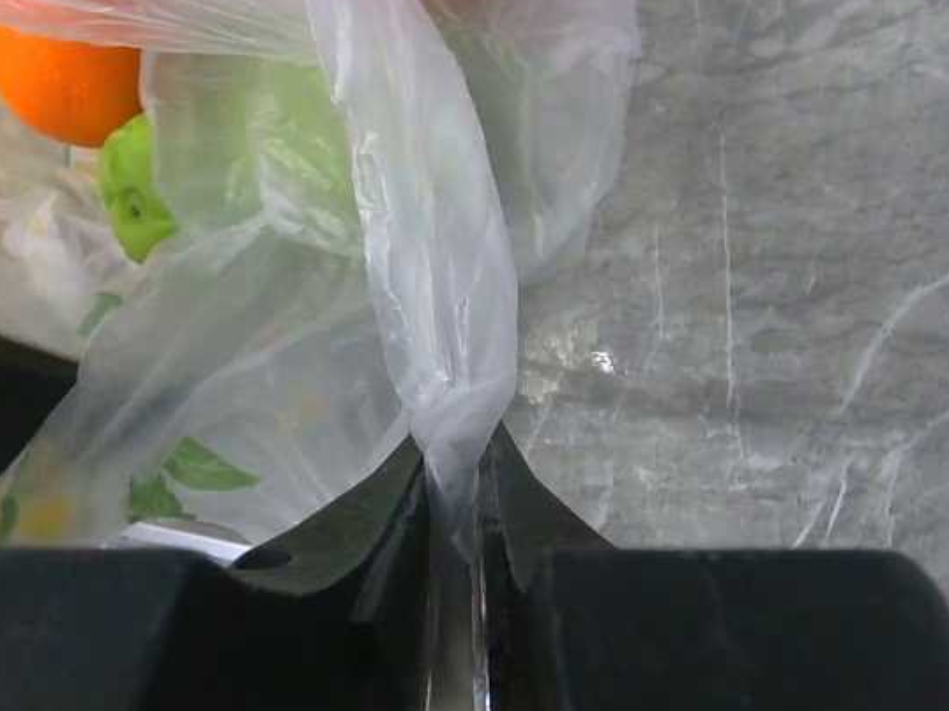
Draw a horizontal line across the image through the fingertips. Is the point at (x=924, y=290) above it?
yes
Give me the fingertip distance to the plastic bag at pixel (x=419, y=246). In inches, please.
1.6 in
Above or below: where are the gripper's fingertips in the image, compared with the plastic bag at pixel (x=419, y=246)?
below
